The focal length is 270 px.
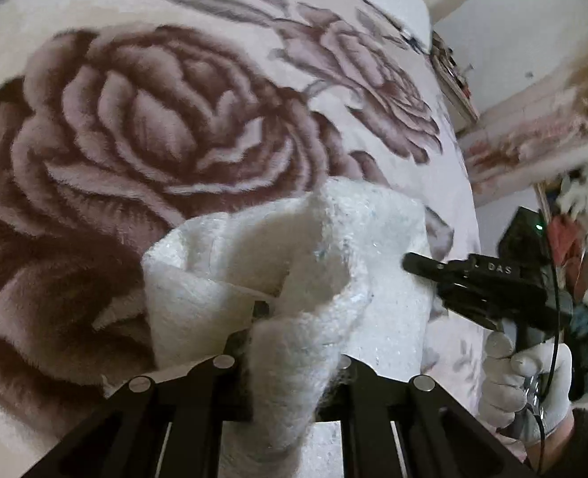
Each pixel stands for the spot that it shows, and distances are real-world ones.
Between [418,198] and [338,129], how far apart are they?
0.19 meters

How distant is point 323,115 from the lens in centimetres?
32.9

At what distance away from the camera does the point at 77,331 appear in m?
0.13

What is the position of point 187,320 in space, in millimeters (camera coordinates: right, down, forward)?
(-47, 36, 111)

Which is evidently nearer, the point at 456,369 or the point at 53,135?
the point at 53,135

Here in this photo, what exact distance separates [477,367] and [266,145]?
0.63 m

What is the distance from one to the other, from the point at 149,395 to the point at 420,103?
2.459ft

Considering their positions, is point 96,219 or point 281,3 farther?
point 281,3

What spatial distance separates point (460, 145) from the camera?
1.30 metres

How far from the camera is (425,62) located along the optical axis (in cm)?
79.1

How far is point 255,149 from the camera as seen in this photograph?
0.25 meters

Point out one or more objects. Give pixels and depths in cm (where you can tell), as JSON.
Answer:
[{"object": "rose-patterned blanket", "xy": [120, 134], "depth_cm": 17.5}, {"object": "white fluffy garment", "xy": [320, 245]}]

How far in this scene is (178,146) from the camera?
0.670ft

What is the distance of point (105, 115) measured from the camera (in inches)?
6.66

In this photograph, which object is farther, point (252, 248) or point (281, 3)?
point (281, 3)

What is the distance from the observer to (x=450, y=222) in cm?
48.6

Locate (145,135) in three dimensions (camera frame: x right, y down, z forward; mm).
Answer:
(-120, -85, 188)

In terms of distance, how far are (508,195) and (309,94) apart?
135.9 centimetres
